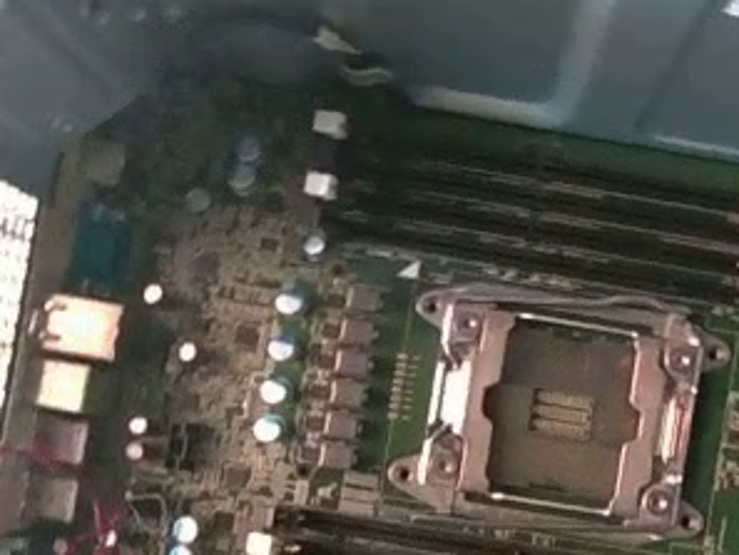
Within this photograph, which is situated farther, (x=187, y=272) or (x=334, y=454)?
(x=187, y=272)

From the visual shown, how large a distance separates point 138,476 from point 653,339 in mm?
174

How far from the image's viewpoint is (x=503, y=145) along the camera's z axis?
0.331m

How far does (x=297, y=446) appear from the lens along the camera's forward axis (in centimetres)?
32.2

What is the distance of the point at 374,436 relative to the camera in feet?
1.050

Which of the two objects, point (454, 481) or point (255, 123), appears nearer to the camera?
point (454, 481)

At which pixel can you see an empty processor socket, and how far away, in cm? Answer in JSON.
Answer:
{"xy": [548, 404], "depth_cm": 31.3}

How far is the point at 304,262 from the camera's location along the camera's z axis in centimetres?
33.1

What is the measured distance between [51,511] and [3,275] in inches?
3.02

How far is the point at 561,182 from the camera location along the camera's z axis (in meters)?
0.325

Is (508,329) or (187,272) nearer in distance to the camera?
(508,329)

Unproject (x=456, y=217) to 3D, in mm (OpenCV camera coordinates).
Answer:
(29, -19, 326)

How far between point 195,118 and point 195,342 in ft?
0.246

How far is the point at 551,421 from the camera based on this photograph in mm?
313

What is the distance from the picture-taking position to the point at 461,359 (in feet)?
1.040

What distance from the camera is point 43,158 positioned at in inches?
11.56

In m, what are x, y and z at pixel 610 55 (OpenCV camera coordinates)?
(0.064, -0.059, 0.264)

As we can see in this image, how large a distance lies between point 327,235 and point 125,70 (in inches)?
3.24
